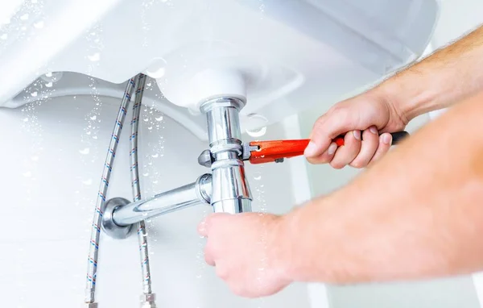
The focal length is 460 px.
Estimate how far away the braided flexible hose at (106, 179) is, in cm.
50.2
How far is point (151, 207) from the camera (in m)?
0.504
